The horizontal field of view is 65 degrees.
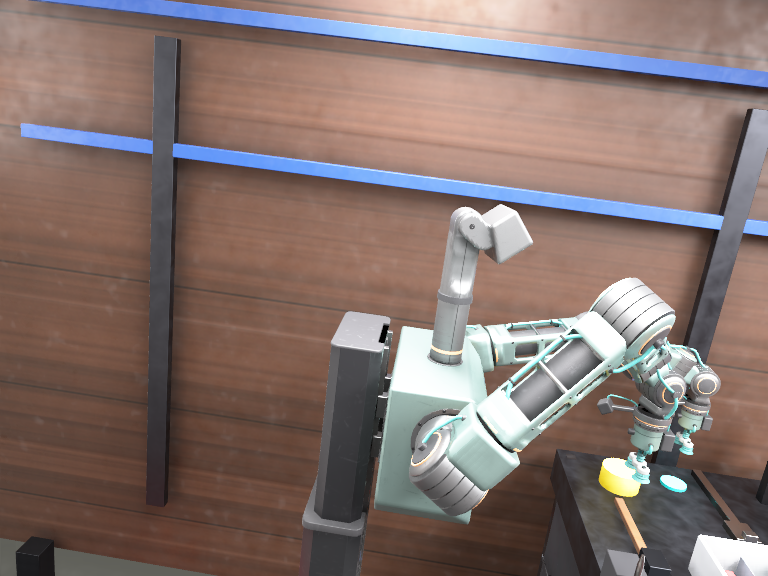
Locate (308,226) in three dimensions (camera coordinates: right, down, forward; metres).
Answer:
(-0.213, -0.173, 1.687)

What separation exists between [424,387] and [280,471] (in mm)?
1059

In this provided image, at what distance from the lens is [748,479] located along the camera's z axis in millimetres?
1689

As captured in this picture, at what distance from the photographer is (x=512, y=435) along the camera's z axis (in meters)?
0.860

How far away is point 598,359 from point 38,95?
1628 millimetres

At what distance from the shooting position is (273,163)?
1590mm

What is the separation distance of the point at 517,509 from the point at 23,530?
1668 mm

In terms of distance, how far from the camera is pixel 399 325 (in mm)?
1737

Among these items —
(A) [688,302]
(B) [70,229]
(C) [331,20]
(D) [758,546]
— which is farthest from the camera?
(B) [70,229]

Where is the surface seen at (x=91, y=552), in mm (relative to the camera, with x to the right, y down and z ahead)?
(-1002, 906, 2051)

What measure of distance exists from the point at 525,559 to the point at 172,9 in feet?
6.198

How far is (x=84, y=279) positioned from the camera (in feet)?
5.877

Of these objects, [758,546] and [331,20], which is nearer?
[758,546]

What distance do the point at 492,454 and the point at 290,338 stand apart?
1014mm

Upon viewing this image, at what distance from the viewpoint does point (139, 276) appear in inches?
69.79

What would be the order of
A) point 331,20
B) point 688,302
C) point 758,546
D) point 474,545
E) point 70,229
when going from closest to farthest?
point 758,546
point 331,20
point 688,302
point 70,229
point 474,545

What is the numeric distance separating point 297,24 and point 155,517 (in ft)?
5.246

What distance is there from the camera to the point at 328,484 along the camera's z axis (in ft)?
3.695

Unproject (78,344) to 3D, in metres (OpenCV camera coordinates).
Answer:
(-0.944, 0.175, 1.849)

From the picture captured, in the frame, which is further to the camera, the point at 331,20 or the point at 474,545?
the point at 474,545

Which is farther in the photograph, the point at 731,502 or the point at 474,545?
the point at 474,545

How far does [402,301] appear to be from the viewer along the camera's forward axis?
171.8cm

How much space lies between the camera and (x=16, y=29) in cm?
162.0
